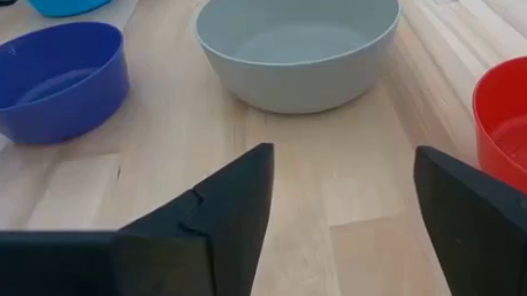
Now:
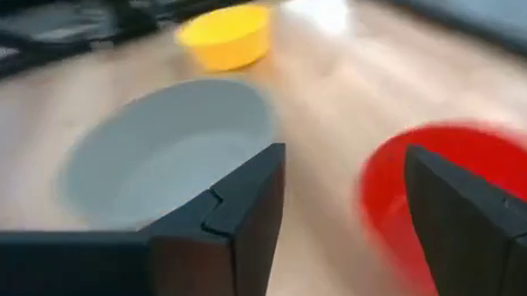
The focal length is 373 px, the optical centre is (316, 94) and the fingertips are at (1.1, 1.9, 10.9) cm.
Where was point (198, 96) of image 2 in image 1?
out of view
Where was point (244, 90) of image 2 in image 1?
out of view
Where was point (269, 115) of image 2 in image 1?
[393, 11]
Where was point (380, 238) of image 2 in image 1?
[493, 146]
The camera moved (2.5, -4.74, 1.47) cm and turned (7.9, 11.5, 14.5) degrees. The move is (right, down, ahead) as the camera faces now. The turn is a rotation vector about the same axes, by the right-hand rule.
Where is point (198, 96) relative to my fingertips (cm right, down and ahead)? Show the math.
Match in image 1: out of view, so can't triangulate
Depth by eye ≈ 34.6 cm
Right of the camera = (x − centre x) × depth / focal length = (198 − 316) × 34.6 / 373 = -10.9 cm
Down from the camera = (y − centre y) × depth / focal length = (96 − 94) × 34.6 / 373 = 0.2 cm
Offset = (right, down, depth) − fingertips = (-10.9, 0.2, 34.6) − (1.1, 1.9, 10.9) = (-12.0, -1.7, 23.7) cm
Between the fingers? no
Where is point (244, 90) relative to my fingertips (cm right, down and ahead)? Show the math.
Match in image 1: out of view, so can't triangulate
Depth by eye ≈ 32.9 cm
Right of the camera = (x − centre x) × depth / focal length = (244 − 316) × 32.9 / 373 = -6.4 cm
Down from the camera = (y − centre y) × depth / focal length = (90 − 94) × 32.9 / 373 = -0.4 cm
Offset = (right, down, depth) − fingertips = (-6.4, -0.4, 32.9) − (1.1, 1.9, 10.9) = (-7.5, -2.3, 22.0) cm
Between the fingers? no
